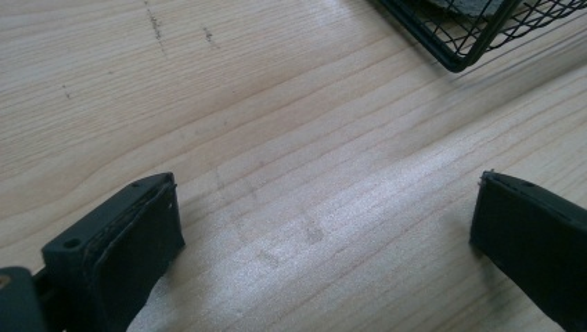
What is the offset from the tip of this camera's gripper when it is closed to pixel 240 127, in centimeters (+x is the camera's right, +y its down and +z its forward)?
(-3.0, -2.2, 0.3)

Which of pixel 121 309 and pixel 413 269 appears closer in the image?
pixel 121 309

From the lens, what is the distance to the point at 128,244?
62 millimetres

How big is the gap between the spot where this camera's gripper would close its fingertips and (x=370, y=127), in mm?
30

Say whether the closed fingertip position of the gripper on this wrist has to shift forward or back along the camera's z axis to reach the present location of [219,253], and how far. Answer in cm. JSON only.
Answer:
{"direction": "back", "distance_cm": 1.8}

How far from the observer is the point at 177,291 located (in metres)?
0.091

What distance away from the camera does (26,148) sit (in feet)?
0.370

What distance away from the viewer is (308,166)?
0.358 feet

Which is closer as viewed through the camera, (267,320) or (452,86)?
(267,320)

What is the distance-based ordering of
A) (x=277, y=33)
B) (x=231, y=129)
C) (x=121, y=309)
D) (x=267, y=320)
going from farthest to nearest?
(x=277, y=33) → (x=231, y=129) → (x=267, y=320) → (x=121, y=309)

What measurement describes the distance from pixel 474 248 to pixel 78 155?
14.3cm

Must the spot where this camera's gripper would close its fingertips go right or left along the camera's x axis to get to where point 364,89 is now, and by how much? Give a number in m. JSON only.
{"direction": "right", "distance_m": 0.020}

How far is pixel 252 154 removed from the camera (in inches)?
4.39

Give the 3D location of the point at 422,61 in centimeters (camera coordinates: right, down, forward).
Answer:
(5.7, -4.6, 13.1)

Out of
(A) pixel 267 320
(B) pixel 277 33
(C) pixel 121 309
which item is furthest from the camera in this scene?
(B) pixel 277 33

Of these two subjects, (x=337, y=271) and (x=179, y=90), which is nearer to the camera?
(x=337, y=271)

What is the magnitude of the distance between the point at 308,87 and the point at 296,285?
7.7 centimetres

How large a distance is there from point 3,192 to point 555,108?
0.690 ft

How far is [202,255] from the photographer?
0.096m

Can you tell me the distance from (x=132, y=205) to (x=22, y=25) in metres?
0.142

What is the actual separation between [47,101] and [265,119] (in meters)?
0.090

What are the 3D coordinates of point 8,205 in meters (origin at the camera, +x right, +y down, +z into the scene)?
(-0.098, 0.014, 0.103)

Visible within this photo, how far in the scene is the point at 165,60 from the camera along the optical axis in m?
0.133

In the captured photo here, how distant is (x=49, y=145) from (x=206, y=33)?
0.080 metres

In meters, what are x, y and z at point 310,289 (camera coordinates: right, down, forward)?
(0.005, 0.037, 0.091)

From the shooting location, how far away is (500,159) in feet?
0.360

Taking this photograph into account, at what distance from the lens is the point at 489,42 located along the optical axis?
102 millimetres
